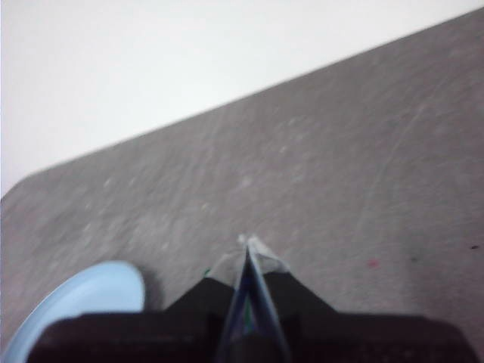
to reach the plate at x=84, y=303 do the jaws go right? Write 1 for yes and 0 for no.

0

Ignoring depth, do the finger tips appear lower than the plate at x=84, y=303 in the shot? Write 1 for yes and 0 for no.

0.

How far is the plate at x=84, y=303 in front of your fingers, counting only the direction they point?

0.252 meters.

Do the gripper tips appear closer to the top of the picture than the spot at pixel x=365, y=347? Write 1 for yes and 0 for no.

1.

